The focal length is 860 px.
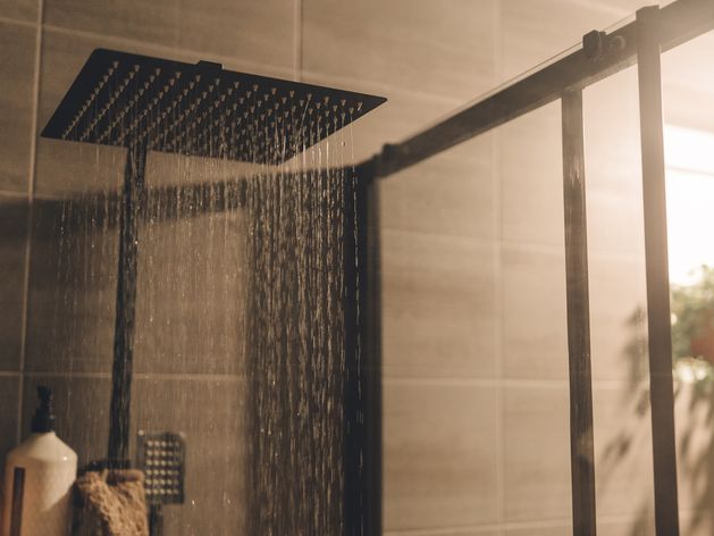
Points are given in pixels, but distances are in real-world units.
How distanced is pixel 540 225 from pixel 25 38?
79 cm

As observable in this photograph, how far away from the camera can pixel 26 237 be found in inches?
48.8

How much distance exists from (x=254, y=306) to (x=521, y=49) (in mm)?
762

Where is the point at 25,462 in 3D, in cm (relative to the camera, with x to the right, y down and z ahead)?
(-39, 23, 104)

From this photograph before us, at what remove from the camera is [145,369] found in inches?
50.5

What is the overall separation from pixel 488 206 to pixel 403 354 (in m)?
0.32

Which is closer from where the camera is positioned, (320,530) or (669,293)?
(669,293)

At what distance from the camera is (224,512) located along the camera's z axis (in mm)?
1304

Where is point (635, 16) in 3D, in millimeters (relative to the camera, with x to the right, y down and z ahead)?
(323, -292, 989)

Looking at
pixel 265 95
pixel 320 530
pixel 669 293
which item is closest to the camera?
pixel 669 293

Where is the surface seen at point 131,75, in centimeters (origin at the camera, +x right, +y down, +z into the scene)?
(-27, -23, 103)

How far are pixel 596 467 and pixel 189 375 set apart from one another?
24.4 inches

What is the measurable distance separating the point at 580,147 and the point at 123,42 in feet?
2.38

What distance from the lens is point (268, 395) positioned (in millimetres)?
1355

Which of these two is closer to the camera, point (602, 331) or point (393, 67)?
point (602, 331)

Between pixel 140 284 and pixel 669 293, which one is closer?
pixel 669 293

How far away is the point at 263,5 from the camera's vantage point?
146 cm

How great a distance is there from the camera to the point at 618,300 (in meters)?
0.99

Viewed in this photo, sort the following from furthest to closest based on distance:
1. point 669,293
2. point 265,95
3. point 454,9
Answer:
point 454,9 > point 265,95 > point 669,293

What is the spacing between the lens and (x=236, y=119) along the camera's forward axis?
1187mm

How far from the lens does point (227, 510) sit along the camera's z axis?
51.6 inches

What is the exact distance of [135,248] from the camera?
4.15 feet

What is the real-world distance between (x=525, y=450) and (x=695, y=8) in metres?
0.59
